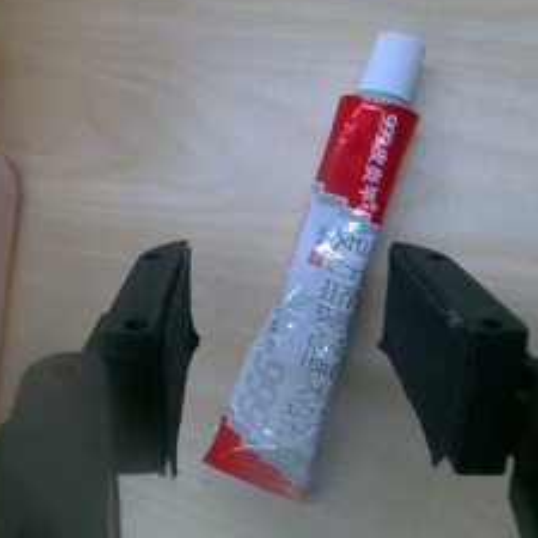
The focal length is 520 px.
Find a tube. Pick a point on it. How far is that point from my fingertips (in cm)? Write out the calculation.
Where the fingertips would meet: pixel (283, 290), depth ≈ 11.2 cm
Tube: pixel (340, 261), depth ≈ 13.2 cm
Ahead = object depth - fingertip depth = 13.2 - 11.2 = 2.0 cm
Right of the fingertips ≈ 1.6 cm
Down from the fingertips ≈ -0.6 cm
Straight-line distance = √(ahead² + right² + down²) = √(2.0² + 1.6² + (-0.6)²) = 2.6 cm
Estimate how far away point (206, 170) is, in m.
0.16
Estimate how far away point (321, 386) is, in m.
0.14
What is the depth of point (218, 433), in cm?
14.9
